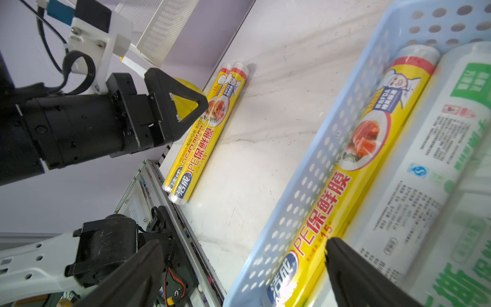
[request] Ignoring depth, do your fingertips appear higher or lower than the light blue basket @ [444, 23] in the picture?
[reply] Lower.
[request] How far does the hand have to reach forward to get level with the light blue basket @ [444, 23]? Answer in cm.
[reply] Around 12.9 centimeters.
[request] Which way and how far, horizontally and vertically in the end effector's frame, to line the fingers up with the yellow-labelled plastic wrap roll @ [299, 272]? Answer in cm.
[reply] Right 5.7 centimeters, down 9.3 centimeters.
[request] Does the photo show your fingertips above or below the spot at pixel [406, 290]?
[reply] Above.
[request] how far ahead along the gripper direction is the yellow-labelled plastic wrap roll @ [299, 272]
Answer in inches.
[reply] Around 1.7 inches.
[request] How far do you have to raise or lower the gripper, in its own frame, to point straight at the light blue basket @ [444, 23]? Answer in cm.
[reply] Up 11.4 centimeters.
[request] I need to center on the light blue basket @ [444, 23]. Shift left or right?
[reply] Right.
